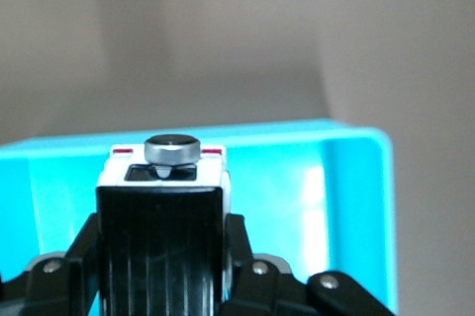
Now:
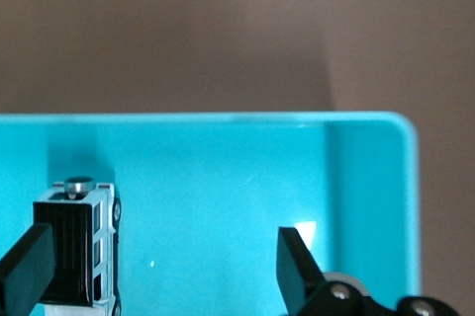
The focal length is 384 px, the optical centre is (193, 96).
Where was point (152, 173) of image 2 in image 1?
hidden
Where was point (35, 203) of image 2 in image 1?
[99, 188]
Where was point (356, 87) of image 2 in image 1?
[371, 69]
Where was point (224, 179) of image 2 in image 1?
[253, 154]
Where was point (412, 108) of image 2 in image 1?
[420, 86]
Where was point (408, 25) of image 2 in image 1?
[420, 11]
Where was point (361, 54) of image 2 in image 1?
[376, 39]
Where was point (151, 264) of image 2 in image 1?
hidden
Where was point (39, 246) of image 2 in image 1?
on the gripper
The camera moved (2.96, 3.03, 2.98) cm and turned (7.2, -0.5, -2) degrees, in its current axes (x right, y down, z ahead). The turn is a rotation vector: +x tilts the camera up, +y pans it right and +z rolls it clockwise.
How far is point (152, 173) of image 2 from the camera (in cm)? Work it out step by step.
Same point in image 1: hidden, so can't triangulate
Depth ≈ 30.6 cm
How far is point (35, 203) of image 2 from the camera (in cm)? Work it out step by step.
Same point in image 1: (99, 188)
Lens distortion: small
Corrected for the turn = (99, 188) rotated by (-7.2, 0.5, 2) degrees = (95, 237)
Shift in x = 95 - 35 = 60 px
Pixels from centre = 95 - 193 = -98 px
Depth = (focal length * move right - pixels from centre * move ahead) / shift = (384 * 2.96 - (-98) * 2.98) / 60 = (1136.64 - (-292.04)) / 60 = 1428.68 / 60 = 23.8 cm
